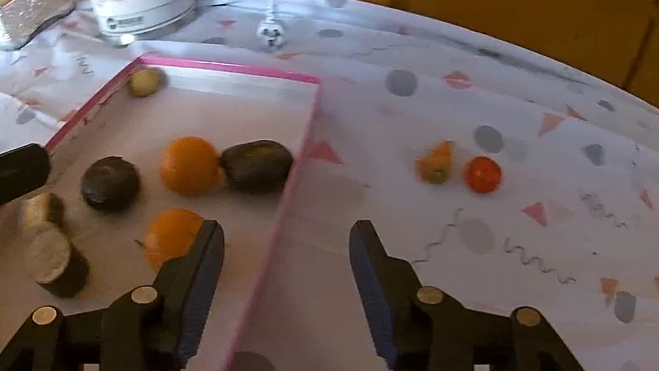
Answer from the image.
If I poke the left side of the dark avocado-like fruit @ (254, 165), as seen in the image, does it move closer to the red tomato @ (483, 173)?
yes
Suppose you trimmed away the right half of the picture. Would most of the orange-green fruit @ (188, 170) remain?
yes
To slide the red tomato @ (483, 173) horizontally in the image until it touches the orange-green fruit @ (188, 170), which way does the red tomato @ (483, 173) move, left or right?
left
